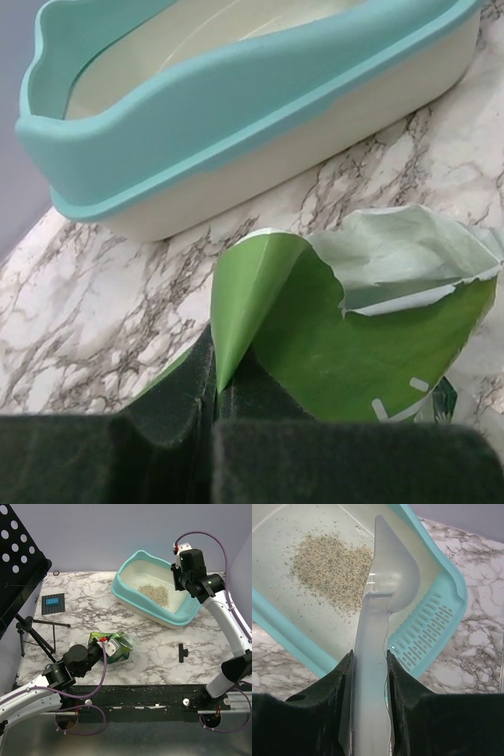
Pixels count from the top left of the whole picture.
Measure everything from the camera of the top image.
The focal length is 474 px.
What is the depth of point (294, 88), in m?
0.39
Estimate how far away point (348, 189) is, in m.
0.45
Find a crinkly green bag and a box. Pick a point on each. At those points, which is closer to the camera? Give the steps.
Crinkly green bag: at (366, 332), depth ≈ 16.2 cm
Box: at (257, 103), depth ≈ 39.2 cm
Comparison: 16.2 < 39.2
Closer: crinkly green bag
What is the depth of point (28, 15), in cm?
56.5
